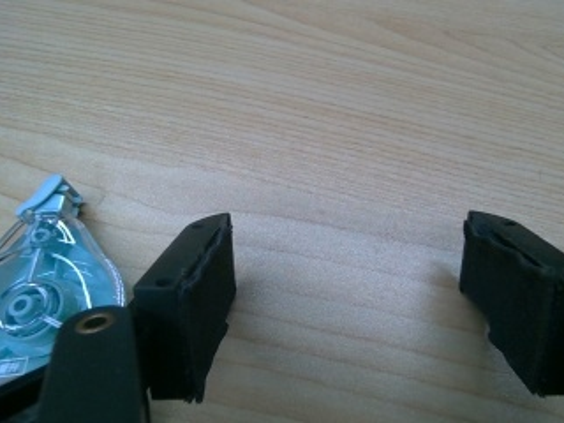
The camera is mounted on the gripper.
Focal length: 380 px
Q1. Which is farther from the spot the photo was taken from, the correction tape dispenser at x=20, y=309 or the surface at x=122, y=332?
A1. correction tape dispenser at x=20, y=309

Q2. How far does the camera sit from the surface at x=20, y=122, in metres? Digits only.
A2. 0.148

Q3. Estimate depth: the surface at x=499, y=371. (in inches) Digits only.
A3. 3.6

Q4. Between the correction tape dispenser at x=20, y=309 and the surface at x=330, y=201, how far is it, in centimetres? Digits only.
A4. 8.5

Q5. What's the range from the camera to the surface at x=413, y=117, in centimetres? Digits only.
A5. 13.5

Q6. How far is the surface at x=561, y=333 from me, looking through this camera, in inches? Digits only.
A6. 2.3

